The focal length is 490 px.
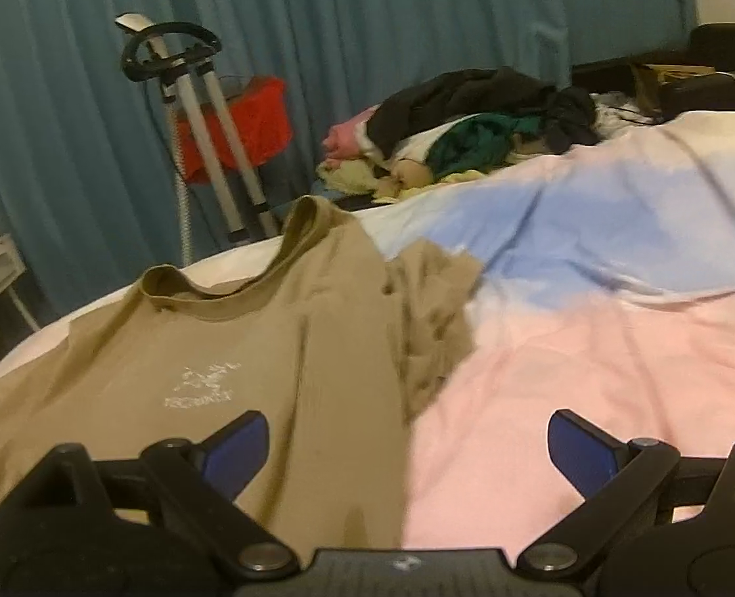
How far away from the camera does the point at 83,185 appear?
147.7 cm

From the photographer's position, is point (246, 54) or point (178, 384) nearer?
point (178, 384)

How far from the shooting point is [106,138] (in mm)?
1424

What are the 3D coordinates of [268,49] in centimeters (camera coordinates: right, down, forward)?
(-32.3, -77.7, 136.7)

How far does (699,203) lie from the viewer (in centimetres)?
38.3

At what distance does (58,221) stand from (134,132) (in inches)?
17.67

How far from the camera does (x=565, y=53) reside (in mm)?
1398

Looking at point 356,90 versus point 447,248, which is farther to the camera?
point 356,90

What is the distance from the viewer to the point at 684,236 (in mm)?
353

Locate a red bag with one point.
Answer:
(218, 135)

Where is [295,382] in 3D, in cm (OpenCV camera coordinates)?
(-4.9, 5.6, 32.2)

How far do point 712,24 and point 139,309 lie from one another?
76.90 inches

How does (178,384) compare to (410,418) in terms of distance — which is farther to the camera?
(178,384)

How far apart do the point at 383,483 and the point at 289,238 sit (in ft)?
0.954

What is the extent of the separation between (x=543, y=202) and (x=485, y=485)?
32.6 cm

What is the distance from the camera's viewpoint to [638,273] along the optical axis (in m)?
0.336

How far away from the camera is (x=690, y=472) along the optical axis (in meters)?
0.075

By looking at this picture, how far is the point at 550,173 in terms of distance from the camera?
51.5cm

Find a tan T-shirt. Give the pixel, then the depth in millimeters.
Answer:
(269, 372), 343 millimeters
